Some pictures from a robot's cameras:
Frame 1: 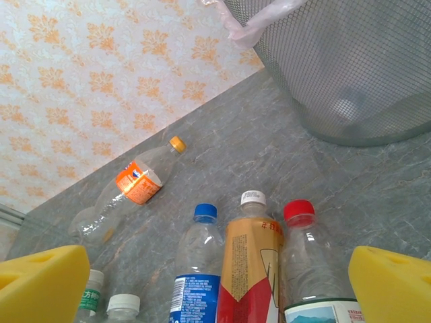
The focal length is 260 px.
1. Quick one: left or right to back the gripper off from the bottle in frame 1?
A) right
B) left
A
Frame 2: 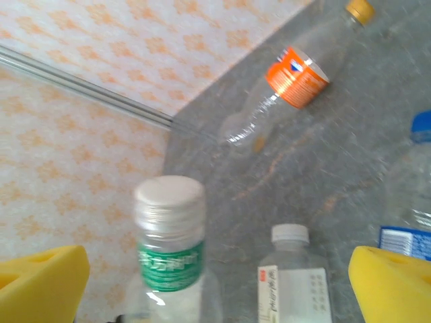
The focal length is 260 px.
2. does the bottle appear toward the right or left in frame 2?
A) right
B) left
A
